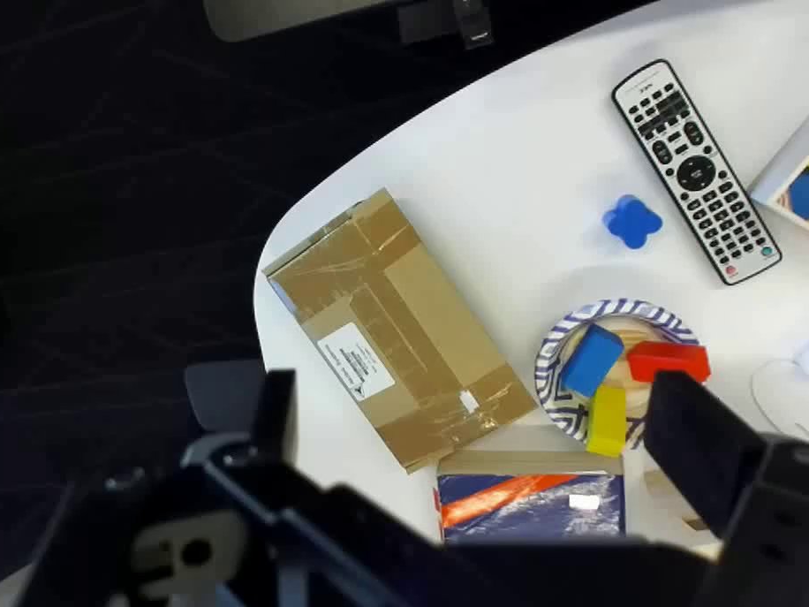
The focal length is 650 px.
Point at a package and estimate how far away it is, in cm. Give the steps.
Pixel: (367, 294)
Edge pixels: (321, 227), (471, 440)
Size in the image = √((471 - 321)² + (440 - 227)²) = 261 px
Real size ≈ 25.7 cm
Distance from the camera = focal length · real size / size in the image = 650 · 25.7 / 261 = 64.0 cm
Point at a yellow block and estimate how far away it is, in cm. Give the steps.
Pixel: (608, 431)
Edge pixels: (605, 455), (611, 386)
Size in the image = √((611 - 605)² + (455 - 386)²) = 69 px
Real size ≈ 6.8 cm
Distance from the camera = focal length · real size / size in the image = 650 · 6.8 / 69 = 64.1 cm
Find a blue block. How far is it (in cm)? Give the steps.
Pixel: (595, 354)
Edge pixels: (573, 390), (610, 331)
Size in the image = √((610 - 573)² + (390 - 331)²) = 70 px
Real size ≈ 6.5 cm
Distance from the camera = focal length · real size / size in the image = 650 · 6.5 / 70 = 60.4 cm
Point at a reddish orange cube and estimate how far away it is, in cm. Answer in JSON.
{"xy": [654, 356], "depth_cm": 58.7}
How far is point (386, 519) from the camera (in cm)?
9.2
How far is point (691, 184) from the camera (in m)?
0.555
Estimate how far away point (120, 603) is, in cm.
8.3
